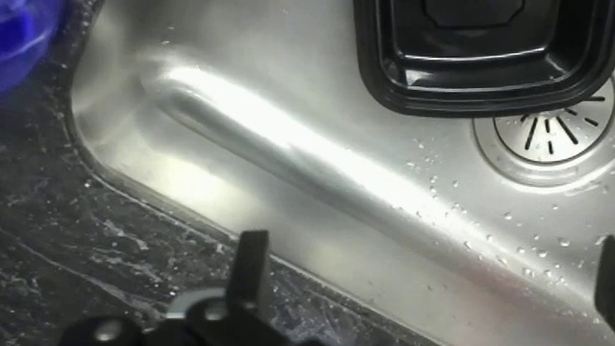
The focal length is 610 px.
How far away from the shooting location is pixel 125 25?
1.174 feet

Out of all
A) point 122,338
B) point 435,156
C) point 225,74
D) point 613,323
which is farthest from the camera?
point 435,156

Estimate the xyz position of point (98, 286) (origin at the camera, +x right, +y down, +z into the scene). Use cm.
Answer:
(-10.7, 5.8, 31.4)

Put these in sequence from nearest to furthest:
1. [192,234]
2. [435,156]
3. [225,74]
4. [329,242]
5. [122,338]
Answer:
[122,338] < [192,234] < [329,242] < [225,74] < [435,156]

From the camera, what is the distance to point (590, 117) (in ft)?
1.360

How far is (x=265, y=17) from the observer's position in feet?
1.283

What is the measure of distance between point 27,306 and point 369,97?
9.45 inches

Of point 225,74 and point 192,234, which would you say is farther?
point 225,74

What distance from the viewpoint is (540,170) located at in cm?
42.8

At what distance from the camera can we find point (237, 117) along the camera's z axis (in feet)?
1.297

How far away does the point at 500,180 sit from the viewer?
1.413 feet

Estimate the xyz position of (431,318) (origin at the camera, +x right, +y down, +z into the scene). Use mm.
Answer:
(72, 84, 349)

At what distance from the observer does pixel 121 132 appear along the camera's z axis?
32.9 cm

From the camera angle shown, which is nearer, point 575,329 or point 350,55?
point 350,55

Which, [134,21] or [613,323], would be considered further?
[134,21]

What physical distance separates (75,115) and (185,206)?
0.068m

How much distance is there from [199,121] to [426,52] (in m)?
0.152

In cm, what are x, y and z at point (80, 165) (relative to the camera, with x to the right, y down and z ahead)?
(-10.6, -0.3, 28.8)

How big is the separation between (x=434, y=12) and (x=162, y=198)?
0.674ft

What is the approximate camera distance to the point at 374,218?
0.415 meters

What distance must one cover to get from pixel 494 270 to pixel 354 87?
0.170 m

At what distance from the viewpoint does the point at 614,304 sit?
0.151m

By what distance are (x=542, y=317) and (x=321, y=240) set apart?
0.201 metres
